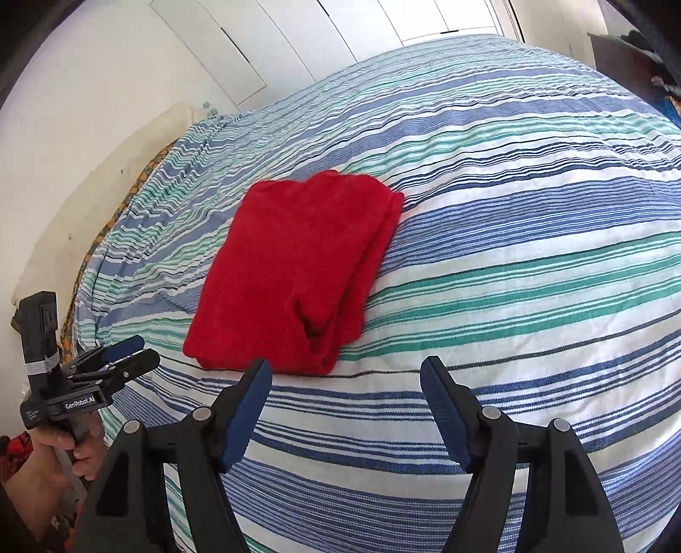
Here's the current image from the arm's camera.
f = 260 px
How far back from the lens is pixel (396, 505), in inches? 3.7 in
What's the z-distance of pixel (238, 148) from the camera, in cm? 83.3 cm
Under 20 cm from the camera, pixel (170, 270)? no
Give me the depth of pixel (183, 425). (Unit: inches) 2.5 in
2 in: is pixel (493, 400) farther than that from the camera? yes
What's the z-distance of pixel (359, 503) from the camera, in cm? 10.3 cm
